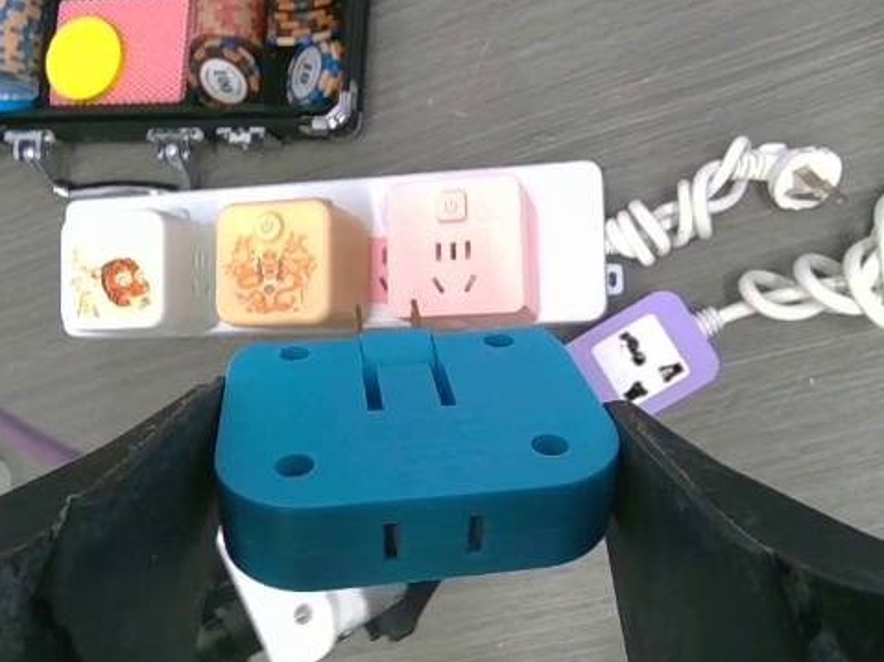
1. Which side should I shove the purple power strip from, right or left, so it slides out of the frame across the closer side edge?
left
2. Excluding the object nearer the left edge of the view, which one remains, the purple power strip or the blue plug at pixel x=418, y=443?
the purple power strip
3. Judging sizes from this photo as if everything were the same distance away, would you overestimate or underestimate the size of the purple power strip relative to the blue plug?
underestimate
